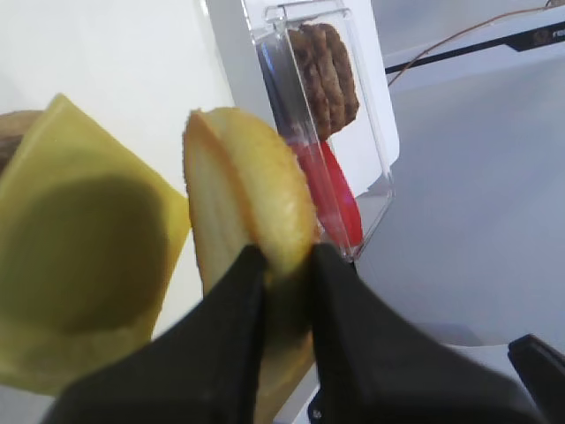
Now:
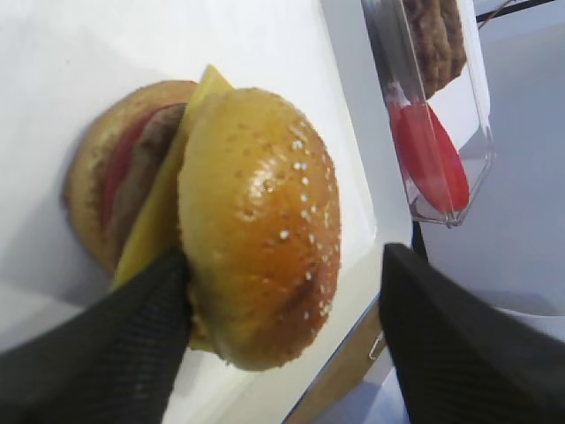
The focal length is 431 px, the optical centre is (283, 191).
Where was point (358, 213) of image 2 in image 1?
hidden
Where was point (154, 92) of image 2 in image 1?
[7, 123]
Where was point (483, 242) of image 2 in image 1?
[411, 279]
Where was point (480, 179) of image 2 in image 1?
[380, 217]
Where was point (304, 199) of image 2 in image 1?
moved
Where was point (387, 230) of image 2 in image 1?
hidden
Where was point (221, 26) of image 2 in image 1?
[102, 62]
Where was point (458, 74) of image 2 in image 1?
[353, 118]
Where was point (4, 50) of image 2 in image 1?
out of view
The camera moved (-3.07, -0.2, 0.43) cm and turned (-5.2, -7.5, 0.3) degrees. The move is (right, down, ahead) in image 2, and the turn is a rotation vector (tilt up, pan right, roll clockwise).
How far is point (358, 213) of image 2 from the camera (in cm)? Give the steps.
Match in image 1: hidden, so can't triangulate
Depth ≈ 30.9 cm
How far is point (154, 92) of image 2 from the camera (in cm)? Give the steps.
Match in image 1: (7, 123)
Lens distortion: small
Corrected for the turn = (7, 123) rotated by (5.2, 7.5, -0.3) degrees = (76, 90)
Shift in x = 76 - 154 = -78 px
Pixels from centre = 76 - 283 = -207 px
Depth = (focal length * move right - pixels from centre * move ahead) / shift = (431 * (-3.07) - (-207) * 0.43) / (-78) = (-1323.17 - (-89.01)) / (-78) = -1234.16 / (-78) = 15.8 cm
